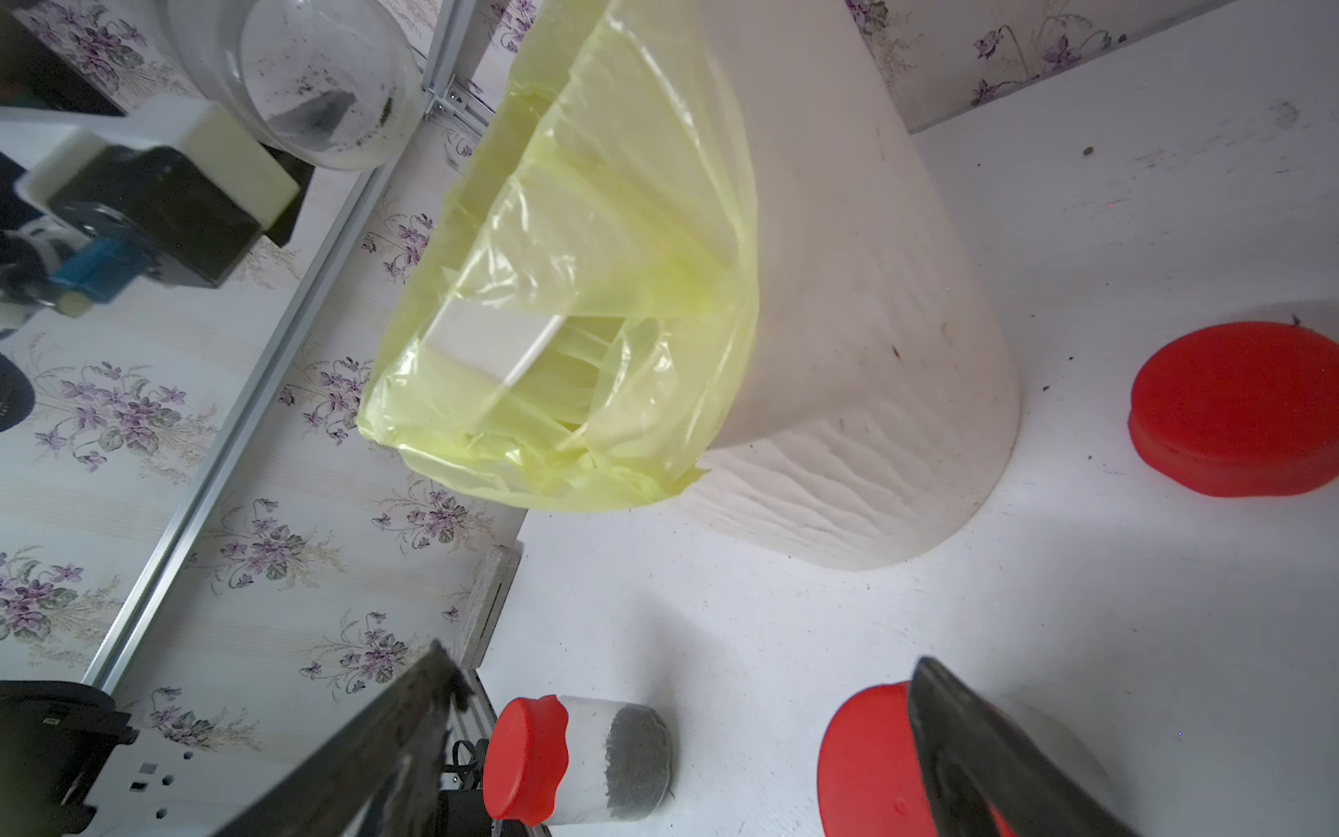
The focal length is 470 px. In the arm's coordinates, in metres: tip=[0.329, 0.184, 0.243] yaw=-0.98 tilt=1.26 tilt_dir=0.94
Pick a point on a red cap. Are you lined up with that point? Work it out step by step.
Red cap: at (872, 789)
Spot straight below the gripper: (1036, 751)
Offset right in the picture ≈ -0.019 m
Offset up in the picture ≈ -0.015 m
Picture right, in the arm's axes = (cos(yaw), sin(yaw)) = (cos(-0.98), sin(-0.98)) = (0.557, -0.830)
Picture up, in the arm's axes = (-sin(yaw), cos(yaw)) = (0.830, 0.557)
Move = offset right * picture right + offset up * picture up = -0.019 * (0.557, -0.830) + (-0.015) * (0.830, 0.557) = (-0.023, 0.007) m
Goal = tip + move = (0.329, 0.184) + (-0.023, 0.007) = (0.306, 0.191) m
Length of the move = sqrt((-0.023)^2 + 0.007^2) = 0.024 m
Lined up (within 0.02 m)? 0.024 >= 0.02, so no
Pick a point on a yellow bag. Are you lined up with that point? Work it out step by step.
Yellow bag: at (593, 248)
Spot straight below the gripper: (1036, 751)
Offset right in the picture ≈ 0.014 m (measured in the arm's xy plane; from this camera angle, the point appears left of the landing spot)
Offset up in the picture ≈ 0.080 m
Picture right, in the arm's axes = (cos(yaw), sin(yaw)) = (cos(-0.98), sin(-0.98)) = (0.557, -0.830)
Picture up, in the arm's axes = (-sin(yaw), cos(yaw)) = (0.830, 0.557)
Move = offset right * picture right + offset up * picture up = 0.014 * (0.557, -0.830) + 0.080 * (0.830, 0.557) = (0.074, 0.033) m
Goal = tip + move = (0.329, 0.184) + (0.074, 0.033) = (0.403, 0.217) m
Length of the move = sqrt(0.074^2 + 0.033^2) = 0.081 m
Lined up (within 0.02 m)? 0.081 >= 0.02, so no
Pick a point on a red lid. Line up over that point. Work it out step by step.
Red lid: at (527, 748)
Spot straight below the gripper: (1036, 751)
Offset right in the picture ≈ -0.258 m
Offset up in the picture ≈ 0.005 m
Picture right, in the arm's axes = (cos(yaw), sin(yaw)) = (cos(-0.98), sin(-0.98)) = (0.557, -0.830)
Picture up, in the arm's axes = (-sin(yaw), cos(yaw)) = (0.830, 0.557)
Move = offset right * picture right + offset up * picture up = -0.258 * (0.557, -0.830) + 0.005 * (0.830, 0.557) = (-0.140, 0.217) m
Goal = tip + move = (0.329, 0.184) + (-0.140, 0.217) = (0.189, 0.401) m
Length of the move = sqrt((-0.140)^2 + 0.217^2) = 0.258 m
Lined up before the move (within 0.02 m)? 0.258 >= 0.02, so no
